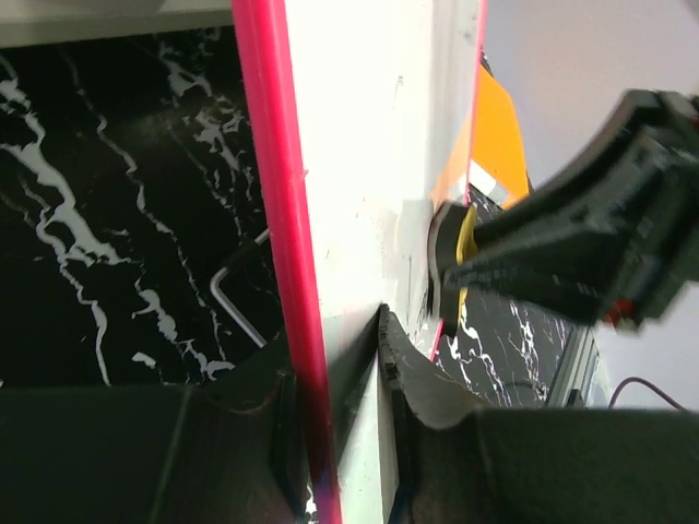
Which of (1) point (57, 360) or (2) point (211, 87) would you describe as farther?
(2) point (211, 87)

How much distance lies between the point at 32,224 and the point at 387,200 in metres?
0.155

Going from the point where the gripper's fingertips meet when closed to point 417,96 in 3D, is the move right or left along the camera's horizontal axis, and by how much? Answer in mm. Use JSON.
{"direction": "right", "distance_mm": 27}

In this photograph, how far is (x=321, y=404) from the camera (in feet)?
0.331

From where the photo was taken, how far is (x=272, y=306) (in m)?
0.268

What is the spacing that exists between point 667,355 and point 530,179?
0.413 metres

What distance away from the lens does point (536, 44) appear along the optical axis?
69.7 centimetres

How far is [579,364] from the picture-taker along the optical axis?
0.730 metres

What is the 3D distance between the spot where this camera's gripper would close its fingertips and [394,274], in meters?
0.027

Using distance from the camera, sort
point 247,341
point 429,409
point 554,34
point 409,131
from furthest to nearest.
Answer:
point 554,34 > point 247,341 > point 409,131 > point 429,409

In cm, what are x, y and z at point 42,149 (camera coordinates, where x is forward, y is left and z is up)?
(18.9, 13.9, 5.3)

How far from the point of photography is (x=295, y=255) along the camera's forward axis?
80 millimetres

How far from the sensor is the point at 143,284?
0.210 m

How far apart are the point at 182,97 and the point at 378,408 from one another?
0.693ft

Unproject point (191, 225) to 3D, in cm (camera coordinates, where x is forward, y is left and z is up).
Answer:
(23.7, 8.9, 2.3)

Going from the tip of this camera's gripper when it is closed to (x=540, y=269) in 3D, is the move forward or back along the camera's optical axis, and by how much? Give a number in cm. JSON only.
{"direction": "forward", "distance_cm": 5.9}

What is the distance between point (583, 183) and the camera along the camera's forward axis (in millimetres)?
198

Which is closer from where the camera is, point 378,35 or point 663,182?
point 378,35

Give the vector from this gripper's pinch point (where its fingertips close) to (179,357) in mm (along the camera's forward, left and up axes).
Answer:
(67, 86, -27)

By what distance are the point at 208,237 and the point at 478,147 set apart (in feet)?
1.390

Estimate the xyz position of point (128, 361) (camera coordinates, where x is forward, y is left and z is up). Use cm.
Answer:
(19.7, 10.4, -4.5)

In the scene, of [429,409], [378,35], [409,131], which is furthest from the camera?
[409,131]

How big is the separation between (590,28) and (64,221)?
2.512 feet

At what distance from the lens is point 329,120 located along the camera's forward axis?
0.282ft

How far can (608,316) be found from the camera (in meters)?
0.200

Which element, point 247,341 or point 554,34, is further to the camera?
point 554,34

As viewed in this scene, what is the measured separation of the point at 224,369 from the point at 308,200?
0.179 m
